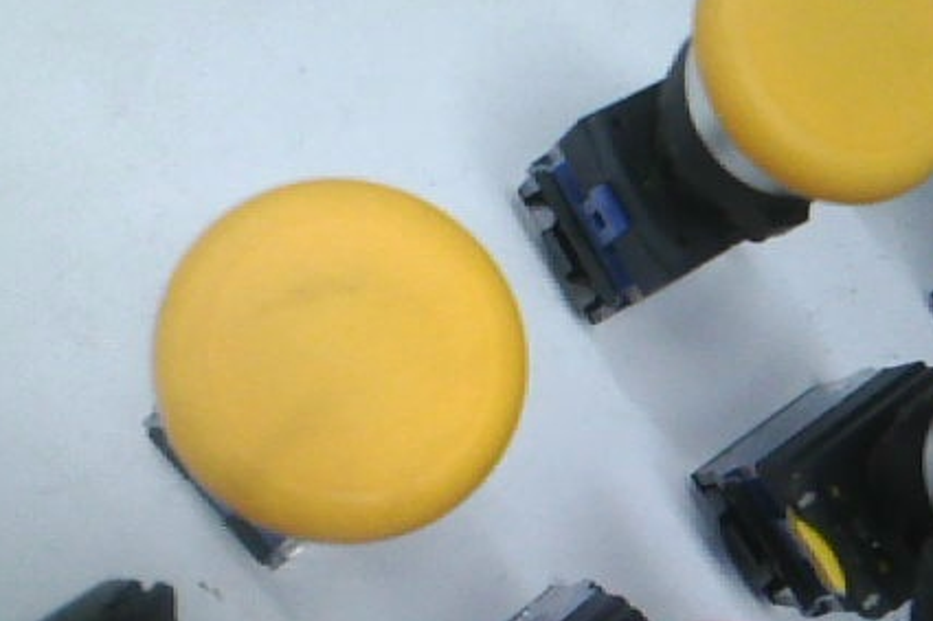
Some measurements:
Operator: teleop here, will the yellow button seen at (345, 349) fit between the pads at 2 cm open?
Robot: No
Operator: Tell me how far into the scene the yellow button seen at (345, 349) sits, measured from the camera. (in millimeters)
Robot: Roughly 110 mm from the viewpoint.
